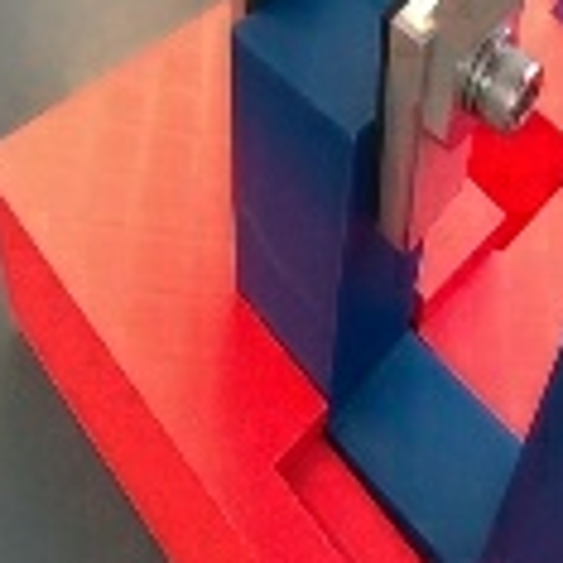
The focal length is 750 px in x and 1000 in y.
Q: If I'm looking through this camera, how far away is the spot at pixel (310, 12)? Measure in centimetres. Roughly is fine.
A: 14 centimetres
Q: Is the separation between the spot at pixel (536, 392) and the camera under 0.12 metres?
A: no
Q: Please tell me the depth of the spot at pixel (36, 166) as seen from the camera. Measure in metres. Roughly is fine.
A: 0.19 metres
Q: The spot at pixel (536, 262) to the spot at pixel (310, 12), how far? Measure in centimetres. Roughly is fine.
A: 9 centimetres
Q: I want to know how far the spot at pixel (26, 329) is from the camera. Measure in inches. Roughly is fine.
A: 9 inches
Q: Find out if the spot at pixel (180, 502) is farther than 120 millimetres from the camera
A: yes
